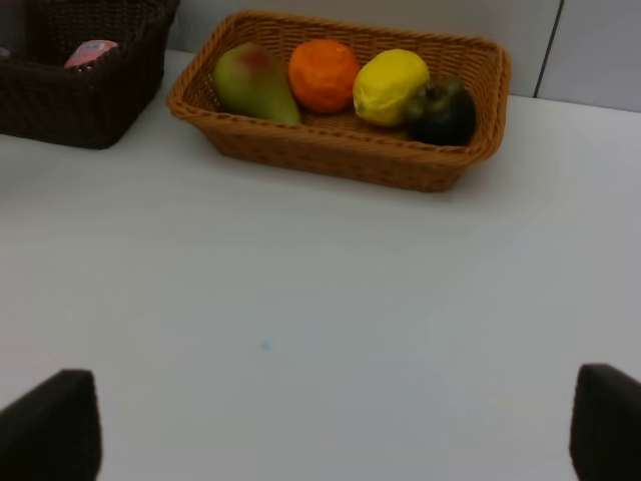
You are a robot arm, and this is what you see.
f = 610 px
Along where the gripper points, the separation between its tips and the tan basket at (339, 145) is 16 in.
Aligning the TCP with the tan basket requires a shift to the right.
